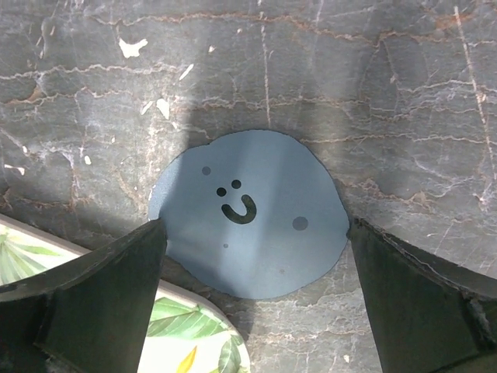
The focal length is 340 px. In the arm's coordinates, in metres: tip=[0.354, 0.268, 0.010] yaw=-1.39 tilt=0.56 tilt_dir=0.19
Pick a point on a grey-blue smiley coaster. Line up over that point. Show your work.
Grey-blue smiley coaster: at (245, 201)
Going straight down, the gripper lands at: (258, 222)
Offset right in the image: about -0.005 m
Offset up in the image: about 0.010 m
Image right, in the arm's axes = (cos(yaw), sin(yaw)) = (cos(-1.39), sin(-1.39)) = (0.180, -0.984)
Image up, in the arm's axes = (-sin(yaw), cos(yaw)) = (0.984, 0.180)
Move = offset right * image right + offset up * image up = -0.005 * (0.180, -0.984) + 0.010 * (0.984, 0.180) = (0.009, 0.007) m
New position = tip + move = (0.354, 0.268) + (0.009, 0.007) = (0.363, 0.275) m
Distance to move = sqrt(0.009^2 + 0.007^2) = 0.011 m
Lined up before moving (within 0.02 m)? 0.011 < 0.02, so yes
